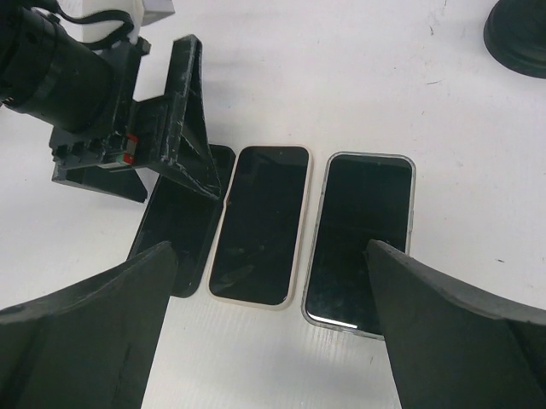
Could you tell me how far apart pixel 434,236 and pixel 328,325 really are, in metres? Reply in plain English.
About 0.110 m.

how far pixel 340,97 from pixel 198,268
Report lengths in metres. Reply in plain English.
That's roughly 0.216 m.

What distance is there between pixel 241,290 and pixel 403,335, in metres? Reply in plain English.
They're about 0.180 m apart.

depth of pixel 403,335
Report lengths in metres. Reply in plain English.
Looks like 0.108 m.

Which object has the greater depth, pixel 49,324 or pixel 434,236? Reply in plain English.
I think pixel 434,236.

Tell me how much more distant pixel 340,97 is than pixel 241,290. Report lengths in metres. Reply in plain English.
Roughly 0.062 m farther from the camera.

